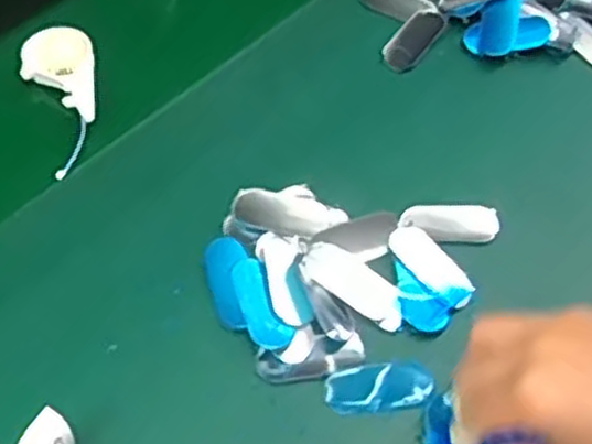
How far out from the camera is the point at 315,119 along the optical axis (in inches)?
20.87

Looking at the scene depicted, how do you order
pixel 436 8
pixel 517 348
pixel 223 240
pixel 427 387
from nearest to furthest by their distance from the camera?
pixel 517 348 → pixel 427 387 → pixel 223 240 → pixel 436 8

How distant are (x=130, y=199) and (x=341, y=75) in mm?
157

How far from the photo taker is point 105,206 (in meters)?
0.503

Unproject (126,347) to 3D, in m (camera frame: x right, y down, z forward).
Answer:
(-0.092, 0.068, 0.459)

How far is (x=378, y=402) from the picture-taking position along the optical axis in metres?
0.438

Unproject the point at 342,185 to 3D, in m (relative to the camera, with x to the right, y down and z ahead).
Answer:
(0.029, -0.022, 0.516)

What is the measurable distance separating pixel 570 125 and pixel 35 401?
36.8cm

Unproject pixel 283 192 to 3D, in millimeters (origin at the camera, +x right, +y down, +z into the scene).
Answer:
(-7, -18, 509)

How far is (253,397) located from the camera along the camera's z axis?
1.453 ft

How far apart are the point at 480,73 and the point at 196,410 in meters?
0.293

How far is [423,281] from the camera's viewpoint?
0.470m

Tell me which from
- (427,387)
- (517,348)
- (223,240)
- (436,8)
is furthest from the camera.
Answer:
(436,8)

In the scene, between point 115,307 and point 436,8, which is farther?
point 436,8

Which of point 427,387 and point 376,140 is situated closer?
point 427,387

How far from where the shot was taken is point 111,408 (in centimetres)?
44.1

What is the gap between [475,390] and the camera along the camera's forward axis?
1.254 ft

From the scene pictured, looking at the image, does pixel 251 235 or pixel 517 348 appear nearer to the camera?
pixel 517 348

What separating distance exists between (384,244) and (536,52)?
0.631ft

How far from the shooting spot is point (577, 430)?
33.5 cm

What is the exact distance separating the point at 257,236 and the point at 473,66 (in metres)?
0.196

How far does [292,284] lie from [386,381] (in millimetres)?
77

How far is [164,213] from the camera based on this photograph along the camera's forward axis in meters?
0.504
